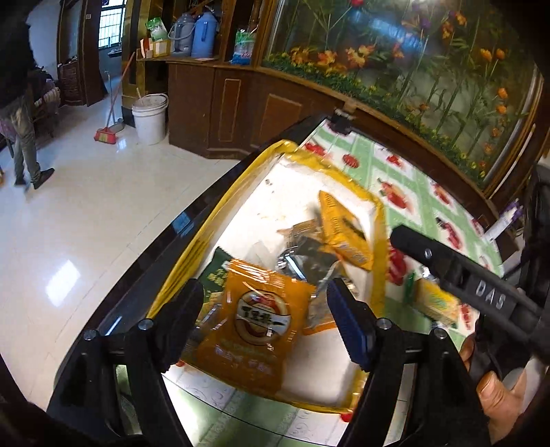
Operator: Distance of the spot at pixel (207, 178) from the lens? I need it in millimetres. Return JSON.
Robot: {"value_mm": 1398}
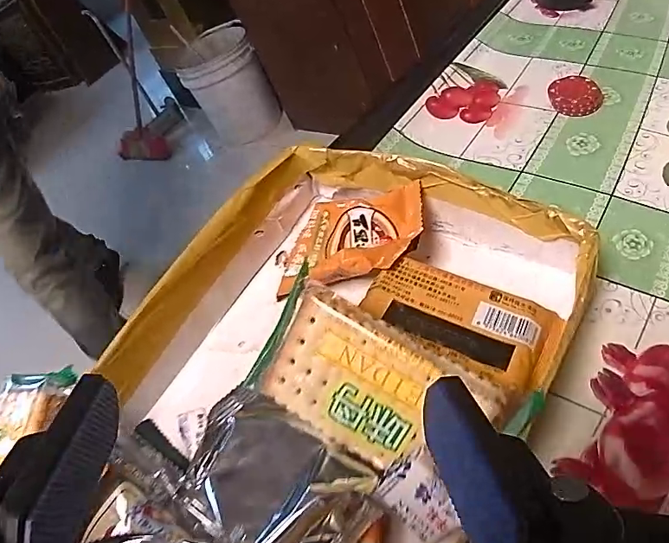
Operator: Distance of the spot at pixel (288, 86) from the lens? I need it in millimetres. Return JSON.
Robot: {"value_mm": 1694}
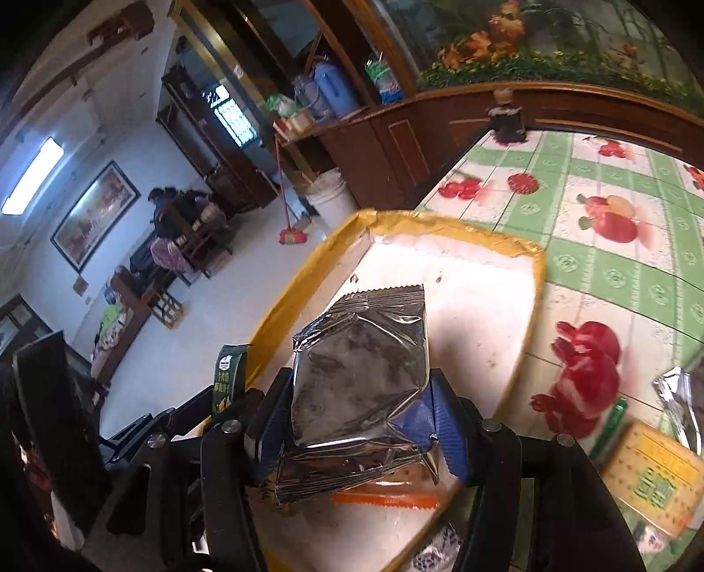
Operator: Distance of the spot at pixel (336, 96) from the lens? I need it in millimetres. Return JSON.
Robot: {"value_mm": 1137}
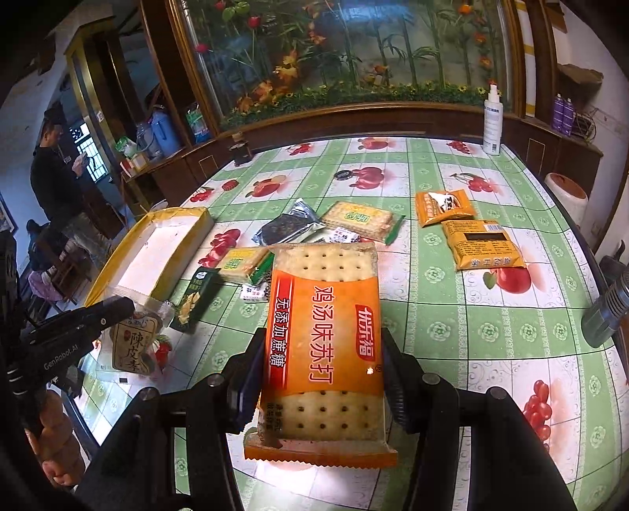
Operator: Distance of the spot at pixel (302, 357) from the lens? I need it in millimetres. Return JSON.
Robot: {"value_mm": 97}
